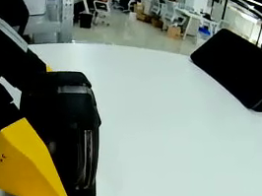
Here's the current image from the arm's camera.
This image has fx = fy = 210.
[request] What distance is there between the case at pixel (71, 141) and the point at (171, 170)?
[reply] About 4.8 inches, straight-line.
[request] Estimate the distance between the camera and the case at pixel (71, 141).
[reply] 3.7 inches from the camera.
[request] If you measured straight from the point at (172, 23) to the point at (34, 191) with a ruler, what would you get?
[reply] My estimate is 179.4 inches.
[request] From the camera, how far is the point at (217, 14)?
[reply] 188.7 inches from the camera.
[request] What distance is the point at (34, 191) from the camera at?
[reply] Close to 2.9 inches.
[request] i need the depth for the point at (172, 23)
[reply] Roughly 165.7 inches.
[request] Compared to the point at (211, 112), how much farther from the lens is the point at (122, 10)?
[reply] Looks like 193.5 inches.
